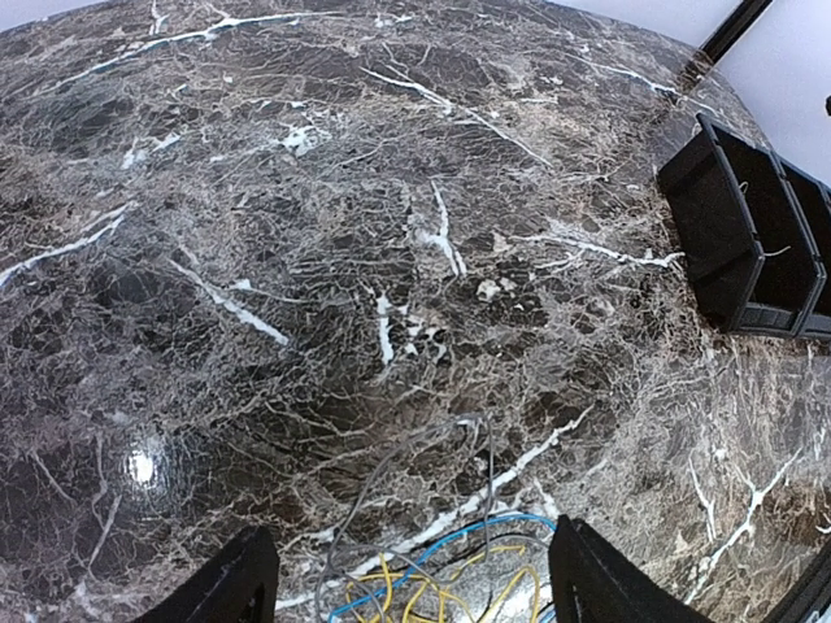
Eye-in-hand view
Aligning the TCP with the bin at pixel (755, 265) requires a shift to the right.
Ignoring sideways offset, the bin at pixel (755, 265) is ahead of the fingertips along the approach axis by 0.18 m.
